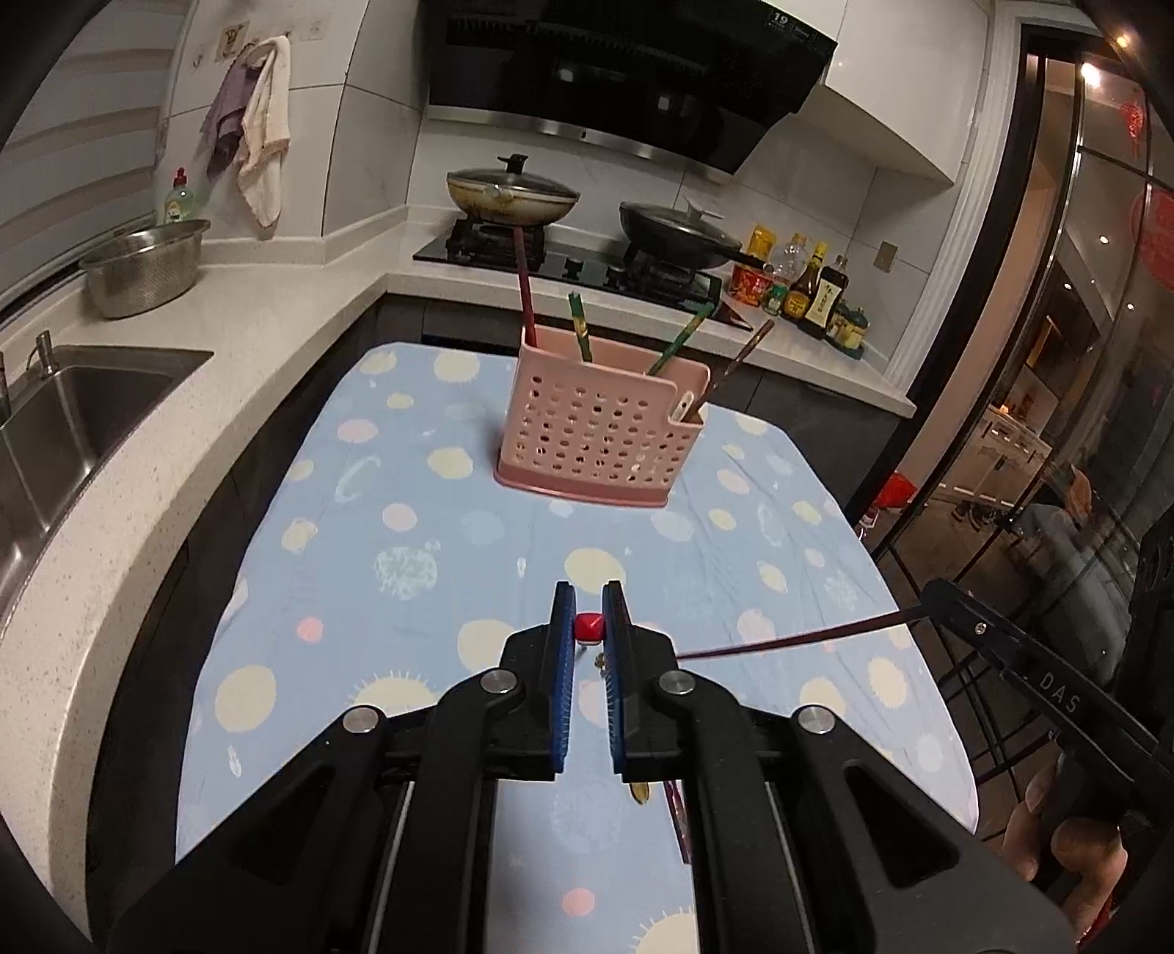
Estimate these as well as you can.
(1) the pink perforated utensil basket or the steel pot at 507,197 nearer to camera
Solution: The pink perforated utensil basket, I think.
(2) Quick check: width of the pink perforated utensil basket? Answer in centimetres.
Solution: About 18.0 centimetres across.
